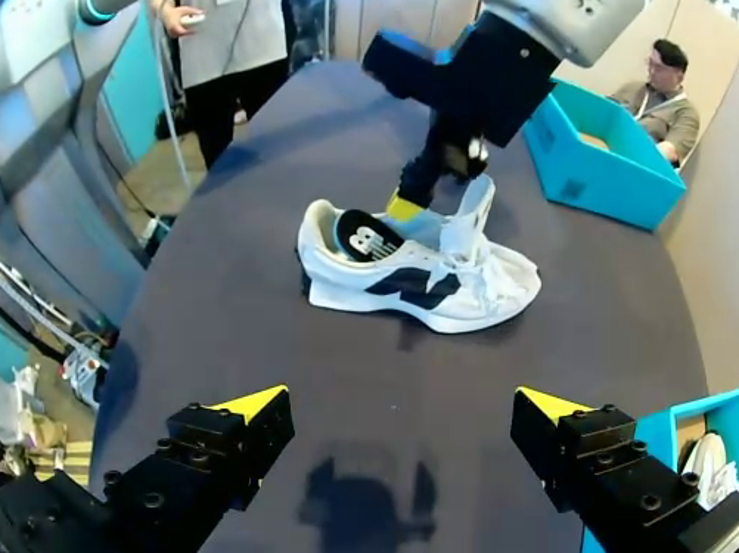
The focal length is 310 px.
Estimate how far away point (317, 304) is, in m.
0.362
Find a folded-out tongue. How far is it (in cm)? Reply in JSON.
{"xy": [462, 235], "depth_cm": 27.5}
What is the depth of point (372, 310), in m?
0.364
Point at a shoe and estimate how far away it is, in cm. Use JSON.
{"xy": [465, 285], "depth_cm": 33.3}
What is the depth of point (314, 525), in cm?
23.3
